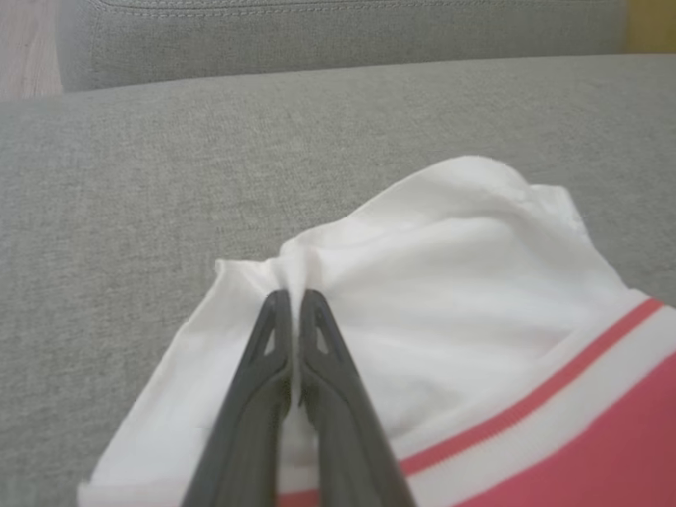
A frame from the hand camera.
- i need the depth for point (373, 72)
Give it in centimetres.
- 20.2 centimetres
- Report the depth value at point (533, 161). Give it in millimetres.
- 168 millimetres
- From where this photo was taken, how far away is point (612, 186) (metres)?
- 0.164 metres
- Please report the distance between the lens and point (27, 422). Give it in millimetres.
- 86 millimetres
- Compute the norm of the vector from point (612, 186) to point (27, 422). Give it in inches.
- 8.1 inches
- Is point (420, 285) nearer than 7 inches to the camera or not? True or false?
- true
